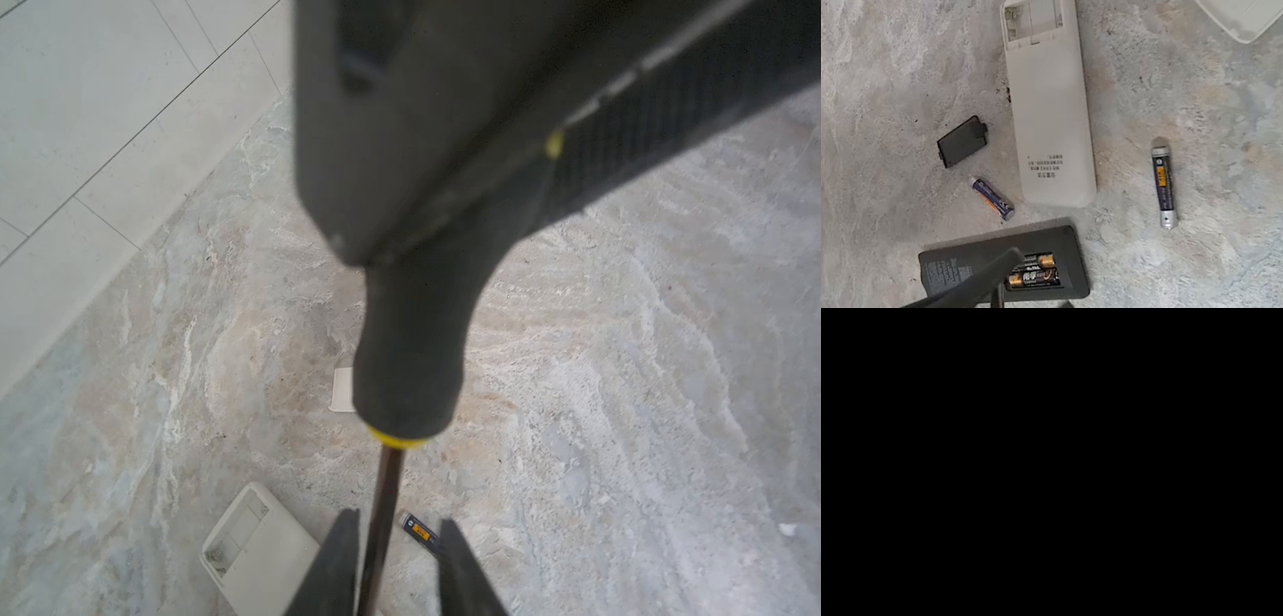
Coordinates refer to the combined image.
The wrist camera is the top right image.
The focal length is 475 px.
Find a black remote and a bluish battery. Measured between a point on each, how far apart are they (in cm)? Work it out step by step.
Black remote: pixel (1074, 262), depth ~ 31.0 cm
Bluish battery: pixel (991, 198), depth ~ 36.2 cm
Difference in the image plane ~ 6.2 cm
Depth difference = 36.2 - 31.0 = 5.2 cm
Total distance = sqrt(difference in the image plane**2 + depth difference**2) = sqrt(6.2**2 + 5.2**2) = 8.1 cm
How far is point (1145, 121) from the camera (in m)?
0.279
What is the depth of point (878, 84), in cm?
46.3
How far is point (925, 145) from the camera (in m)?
0.423
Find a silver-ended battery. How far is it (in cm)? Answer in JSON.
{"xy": [1165, 185], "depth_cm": 26.5}
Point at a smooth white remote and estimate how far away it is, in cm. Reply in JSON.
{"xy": [1049, 108], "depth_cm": 30.2}
